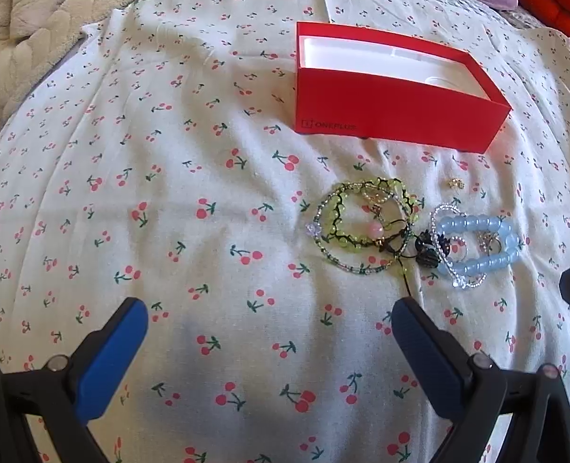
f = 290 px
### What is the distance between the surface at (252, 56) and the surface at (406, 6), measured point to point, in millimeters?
about 269 millimeters

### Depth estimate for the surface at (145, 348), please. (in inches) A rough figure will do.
about 5 inches

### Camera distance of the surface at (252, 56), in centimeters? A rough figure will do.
about 26 centimeters

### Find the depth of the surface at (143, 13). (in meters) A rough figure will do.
about 0.30 meters

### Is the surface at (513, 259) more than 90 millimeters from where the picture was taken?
yep

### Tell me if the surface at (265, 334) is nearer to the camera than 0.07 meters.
nope

